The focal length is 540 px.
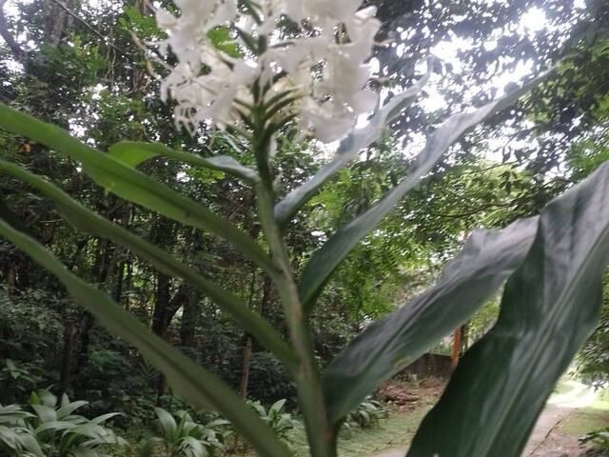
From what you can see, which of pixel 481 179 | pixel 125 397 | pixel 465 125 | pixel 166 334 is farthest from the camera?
pixel 166 334

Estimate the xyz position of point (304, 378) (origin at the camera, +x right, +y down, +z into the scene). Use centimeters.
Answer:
(0, 10, 37)

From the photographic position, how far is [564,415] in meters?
6.29

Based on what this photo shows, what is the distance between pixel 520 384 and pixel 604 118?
2.38 metres

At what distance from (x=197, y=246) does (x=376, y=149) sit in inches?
78.9

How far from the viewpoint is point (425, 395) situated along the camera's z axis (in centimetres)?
664

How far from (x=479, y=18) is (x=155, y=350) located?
83.3 inches

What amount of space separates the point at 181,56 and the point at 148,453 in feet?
10.1

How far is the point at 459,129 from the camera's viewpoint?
45 centimetres

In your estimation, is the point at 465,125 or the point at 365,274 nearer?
the point at 465,125

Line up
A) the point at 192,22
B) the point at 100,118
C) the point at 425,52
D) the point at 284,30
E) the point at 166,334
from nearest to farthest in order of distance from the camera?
1. the point at 192,22
2. the point at 284,30
3. the point at 425,52
4. the point at 100,118
5. the point at 166,334

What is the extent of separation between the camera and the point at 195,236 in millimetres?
3891

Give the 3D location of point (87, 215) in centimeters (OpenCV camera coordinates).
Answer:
(-13, -1, 33)

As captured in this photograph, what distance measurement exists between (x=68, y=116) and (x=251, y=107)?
3299mm

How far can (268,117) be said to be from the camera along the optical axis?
388mm

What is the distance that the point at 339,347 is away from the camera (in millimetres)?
5406

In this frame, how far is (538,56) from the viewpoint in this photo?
205 cm

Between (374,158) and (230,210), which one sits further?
(230,210)

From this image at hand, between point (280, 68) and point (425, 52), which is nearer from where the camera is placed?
point (280, 68)

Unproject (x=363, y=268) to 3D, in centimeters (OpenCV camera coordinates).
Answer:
(31, 21, 285)

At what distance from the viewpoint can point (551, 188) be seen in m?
2.28

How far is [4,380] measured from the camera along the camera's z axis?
10.5ft

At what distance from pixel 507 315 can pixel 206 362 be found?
453cm
